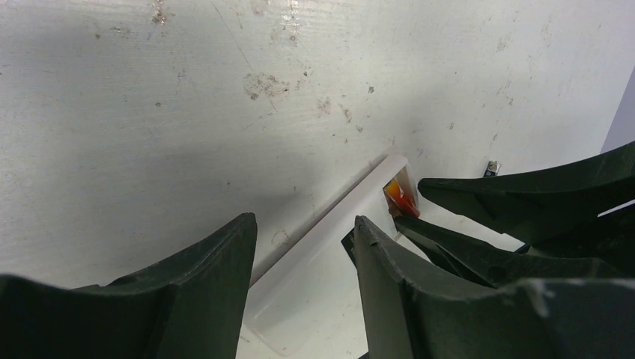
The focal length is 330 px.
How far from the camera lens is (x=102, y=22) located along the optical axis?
10.1 centimetres

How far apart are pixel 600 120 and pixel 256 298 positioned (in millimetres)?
573

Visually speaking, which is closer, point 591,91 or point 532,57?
point 532,57

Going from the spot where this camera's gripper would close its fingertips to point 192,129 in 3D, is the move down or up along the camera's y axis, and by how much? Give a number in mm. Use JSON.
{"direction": "up", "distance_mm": 38}

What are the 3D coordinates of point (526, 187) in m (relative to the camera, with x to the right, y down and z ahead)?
(0.106, 0.002, 0.161)

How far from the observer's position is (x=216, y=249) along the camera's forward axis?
0.320 feet

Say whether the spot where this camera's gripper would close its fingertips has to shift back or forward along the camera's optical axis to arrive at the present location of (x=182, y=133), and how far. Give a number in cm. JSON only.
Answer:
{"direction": "back", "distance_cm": 2.3}

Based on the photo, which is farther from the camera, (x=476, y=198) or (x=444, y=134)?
(x=444, y=134)

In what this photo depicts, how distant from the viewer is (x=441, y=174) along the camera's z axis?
256 mm

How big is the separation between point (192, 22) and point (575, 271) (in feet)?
0.544

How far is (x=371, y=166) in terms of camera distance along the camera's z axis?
0.202 meters

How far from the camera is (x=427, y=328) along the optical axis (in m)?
0.053

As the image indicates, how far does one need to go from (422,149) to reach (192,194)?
16.0cm

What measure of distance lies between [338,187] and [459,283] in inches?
4.73

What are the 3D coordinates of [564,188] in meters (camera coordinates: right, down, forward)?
(0.112, 0.002, 0.144)

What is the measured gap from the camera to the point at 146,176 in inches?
4.88

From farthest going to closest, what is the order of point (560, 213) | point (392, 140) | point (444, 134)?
point (444, 134)
point (392, 140)
point (560, 213)

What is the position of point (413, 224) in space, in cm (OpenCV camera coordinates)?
(6.0, 2.5, 19.9)

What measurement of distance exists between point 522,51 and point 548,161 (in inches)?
7.73

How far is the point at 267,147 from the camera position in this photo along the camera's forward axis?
0.152 meters

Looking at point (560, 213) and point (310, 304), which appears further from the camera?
point (310, 304)

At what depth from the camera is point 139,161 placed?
12.1cm

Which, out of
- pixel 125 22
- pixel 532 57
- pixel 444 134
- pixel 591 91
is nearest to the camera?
pixel 125 22

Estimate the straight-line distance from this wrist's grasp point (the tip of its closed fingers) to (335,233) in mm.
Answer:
35

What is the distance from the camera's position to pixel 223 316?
9.8cm

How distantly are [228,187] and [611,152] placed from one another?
0.165 meters

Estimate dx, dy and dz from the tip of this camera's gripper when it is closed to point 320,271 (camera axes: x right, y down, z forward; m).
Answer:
(0.008, 0.031, 0.029)
